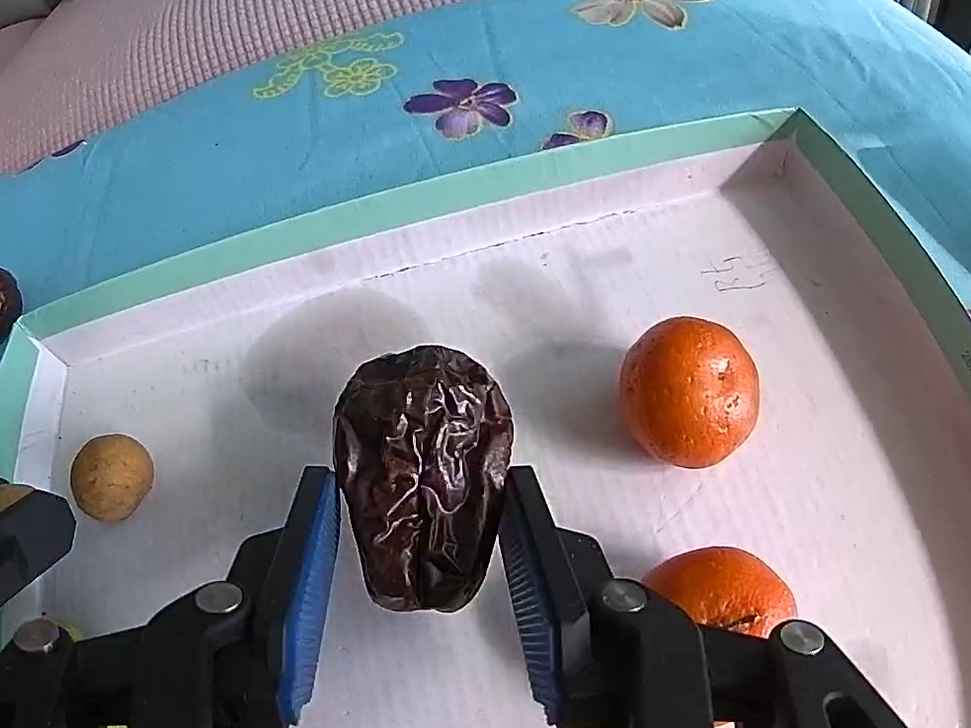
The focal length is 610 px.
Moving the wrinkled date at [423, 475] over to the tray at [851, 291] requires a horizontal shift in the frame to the right.
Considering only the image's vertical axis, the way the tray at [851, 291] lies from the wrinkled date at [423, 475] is up.
